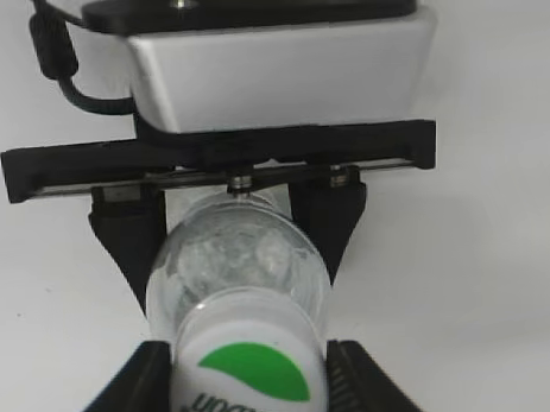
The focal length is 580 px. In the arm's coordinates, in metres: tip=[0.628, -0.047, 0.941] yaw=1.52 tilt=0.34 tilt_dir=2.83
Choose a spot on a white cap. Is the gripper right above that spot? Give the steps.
White cap: pixel (248, 382)
Where the gripper would land: (250, 385)
Gap right in the picture ≈ -0.002 m
Gap up in the picture ≈ 0.008 m
Picture right, in the arm's axes = (cos(yaw), sin(yaw)) = (cos(1.52), sin(1.52)) = (0.051, 0.999)
Picture up, in the arm's axes = (-sin(yaw), cos(yaw)) = (-0.999, 0.051)
Move = gap right × picture right + gap up × picture up = -0.002 × (0.051, 0.999) + 0.008 × (-0.999, 0.051) = (-0.008, -0.002) m
Goal = tip + move = (0.628, -0.047) + (-0.008, -0.002) = (0.620, -0.049) m
Distance to move = √((-0.008)² + (-0.002)²) = 0.008 m
Lined up (within 0.02 m)? 0.008 < 0.02, so yes
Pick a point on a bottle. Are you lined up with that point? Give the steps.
Bottle: pixel (238, 406)
Where the gripper would land: (250, 385)
Gap right in the picture ≈ -0.004 m
Gap up in the picture ≈ 0.003 m
Picture right, in the arm's axes = (cos(yaw), sin(yaw)) = (cos(1.52), sin(1.52)) = (0.051, 0.999)
Picture up, in the arm's axes = (-sin(yaw), cos(yaw)) = (-0.999, 0.051)
Move = gap right × picture right + gap up × picture up = -0.004 × (0.051, 0.999) + 0.003 × (-0.999, 0.051) = (-0.003, -0.004) m
Goal = tip + move = (0.628, -0.047) + (-0.003, -0.004) = (0.625, -0.051) m
Distance to move = √((-0.003)² + (-0.004)²) = 0.005 m
Lined up (within 0.02 m)? 0.005 < 0.02, so yes
